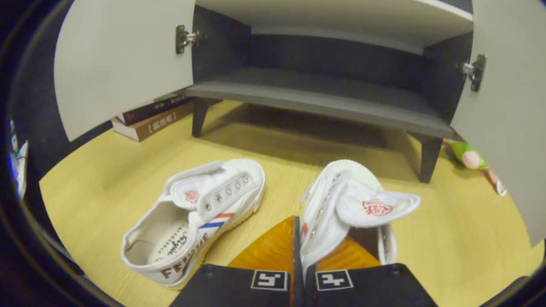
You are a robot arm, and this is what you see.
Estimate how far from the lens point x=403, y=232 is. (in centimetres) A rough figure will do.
The depth is 20 centimetres.

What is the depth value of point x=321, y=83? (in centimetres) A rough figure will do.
35 centimetres from the camera.

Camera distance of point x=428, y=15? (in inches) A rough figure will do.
It's 6 inches away.

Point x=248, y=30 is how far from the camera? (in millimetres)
Roughly 437 millimetres.

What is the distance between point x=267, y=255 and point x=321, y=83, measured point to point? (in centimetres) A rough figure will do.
Roughly 35 centimetres.

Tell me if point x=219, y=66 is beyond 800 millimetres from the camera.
No

